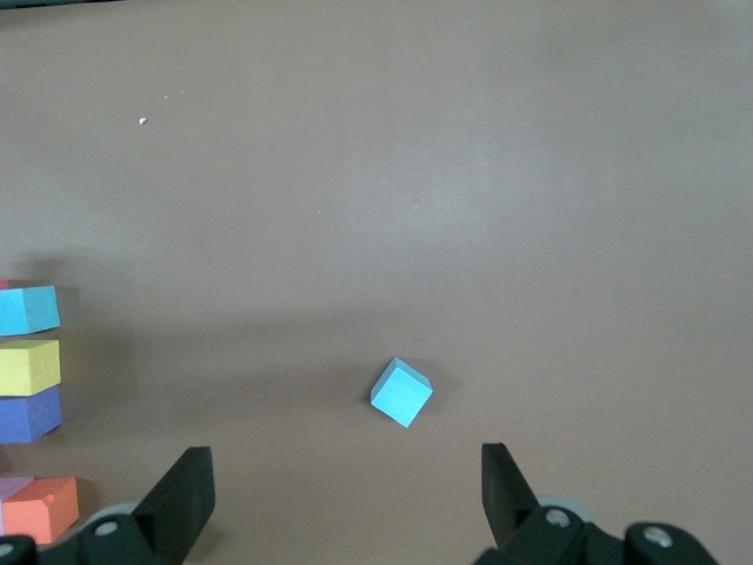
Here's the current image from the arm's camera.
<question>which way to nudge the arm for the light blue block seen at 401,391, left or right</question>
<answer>Right</answer>
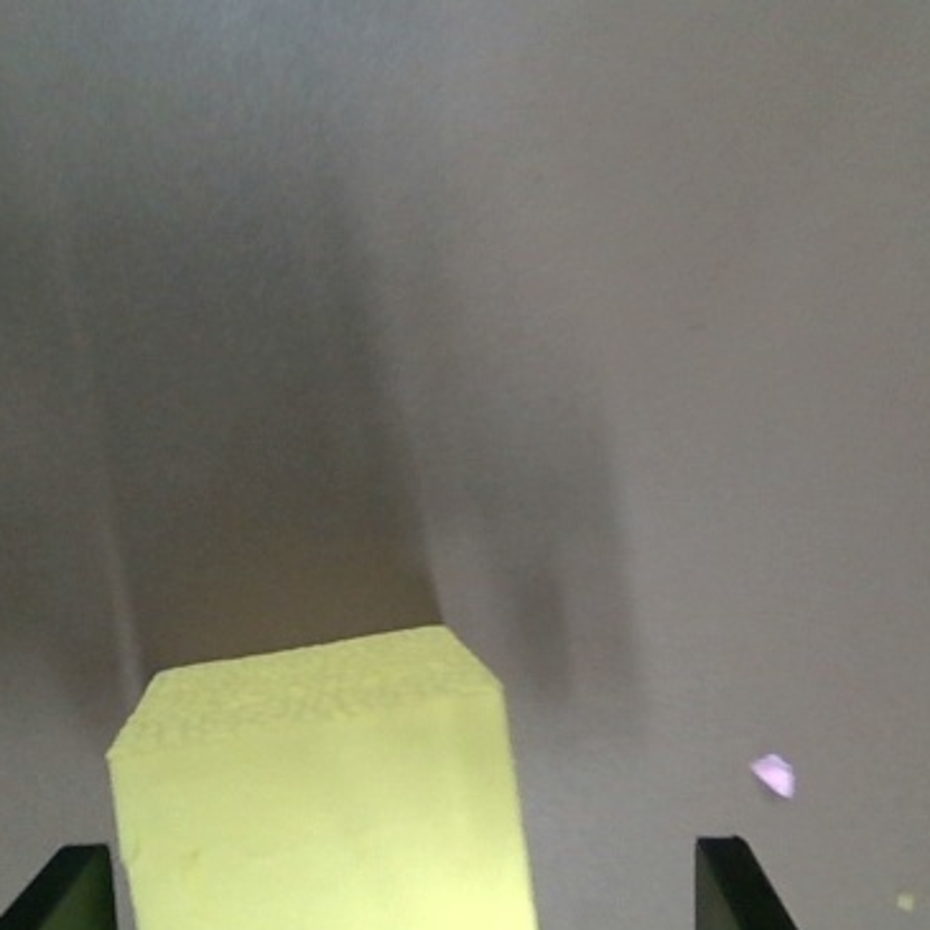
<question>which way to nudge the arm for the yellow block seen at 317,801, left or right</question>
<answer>Left</answer>
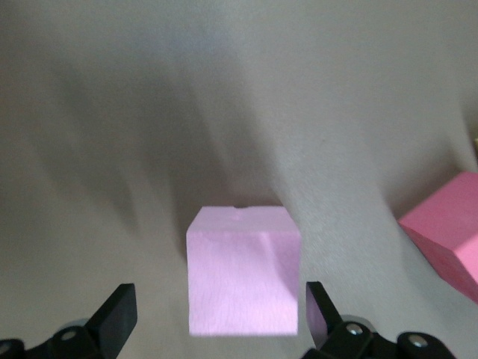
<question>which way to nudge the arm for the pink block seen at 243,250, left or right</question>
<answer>Right</answer>
